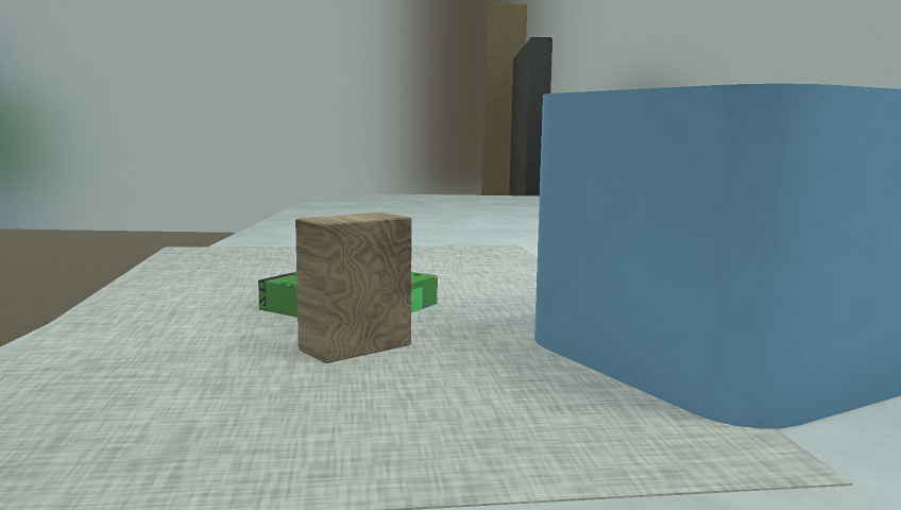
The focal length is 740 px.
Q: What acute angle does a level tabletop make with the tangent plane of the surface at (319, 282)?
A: About 90 deg.
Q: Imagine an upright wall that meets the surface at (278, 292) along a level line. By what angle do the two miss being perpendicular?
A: About 90 deg.
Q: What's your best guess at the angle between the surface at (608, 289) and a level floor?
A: About 90 deg.
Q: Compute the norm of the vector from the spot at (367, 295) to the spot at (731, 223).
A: About 20.6 centimeters.
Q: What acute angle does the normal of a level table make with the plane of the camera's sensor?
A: About 10 deg.
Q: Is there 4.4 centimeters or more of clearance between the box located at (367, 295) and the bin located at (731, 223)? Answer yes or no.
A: Yes.
